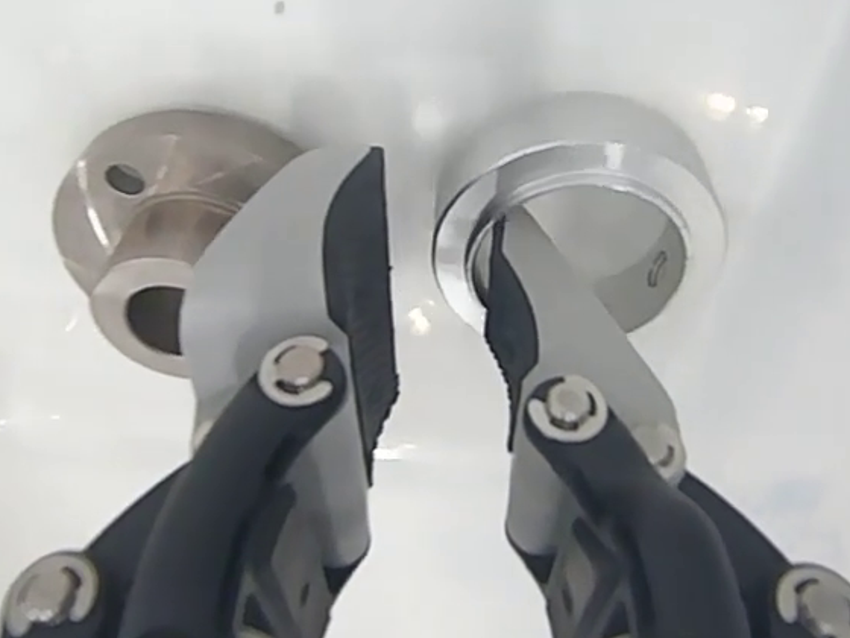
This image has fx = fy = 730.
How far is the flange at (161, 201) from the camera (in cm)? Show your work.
True size ≈ 4.1 cm
Opposite edges: (98, 326), (208, 111)
Size in pixels = √((208 - 98)² + (326 - 111)²) = 242 px
Distance from the camera = focal length × true size / size in pixels = 730 × 4.1 / 242 = 12.4 cm
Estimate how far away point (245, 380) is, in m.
0.09
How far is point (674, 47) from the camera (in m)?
0.11
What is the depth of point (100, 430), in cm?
19.0
